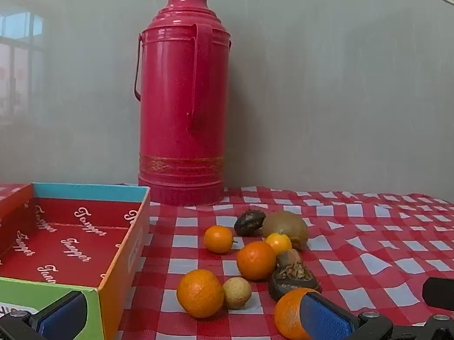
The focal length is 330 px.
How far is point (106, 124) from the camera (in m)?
0.621
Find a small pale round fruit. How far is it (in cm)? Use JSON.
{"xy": [236, 289], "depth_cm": 25.6}
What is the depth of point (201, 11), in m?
0.438
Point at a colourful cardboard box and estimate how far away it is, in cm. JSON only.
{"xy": [51, 240], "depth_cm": 36.4}
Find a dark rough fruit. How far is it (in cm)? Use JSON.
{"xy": [249, 222], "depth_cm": 40.2}
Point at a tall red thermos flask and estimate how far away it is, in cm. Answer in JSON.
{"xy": [183, 46], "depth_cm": 42.8}
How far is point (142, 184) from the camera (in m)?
0.531
